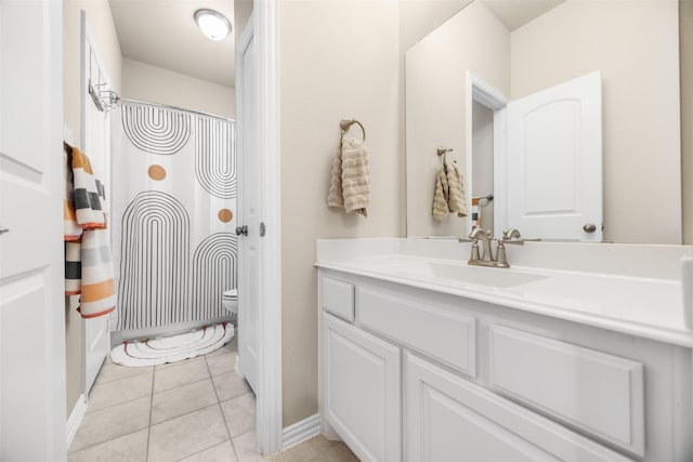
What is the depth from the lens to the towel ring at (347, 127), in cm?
135.0
